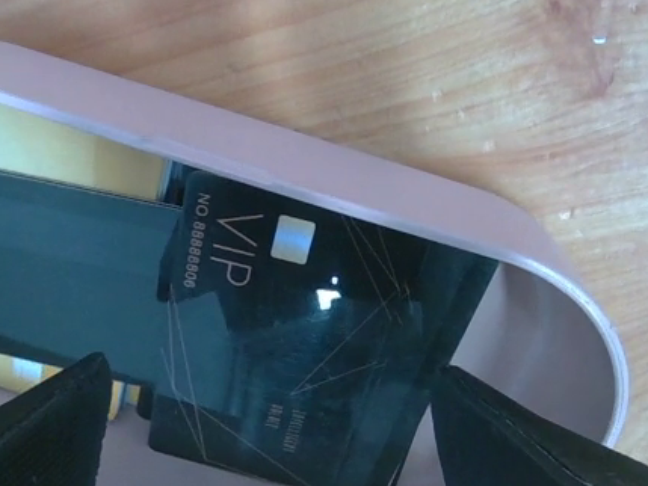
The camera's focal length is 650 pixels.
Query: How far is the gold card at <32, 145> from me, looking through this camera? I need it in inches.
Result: 6.0 in.
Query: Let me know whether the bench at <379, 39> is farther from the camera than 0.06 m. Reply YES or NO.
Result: YES.
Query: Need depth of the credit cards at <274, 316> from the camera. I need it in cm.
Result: 16.1 cm.
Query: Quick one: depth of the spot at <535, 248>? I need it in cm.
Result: 12.8 cm.
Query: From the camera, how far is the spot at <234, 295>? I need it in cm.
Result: 15.9 cm.
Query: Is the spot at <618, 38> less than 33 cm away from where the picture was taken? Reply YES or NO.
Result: YES.
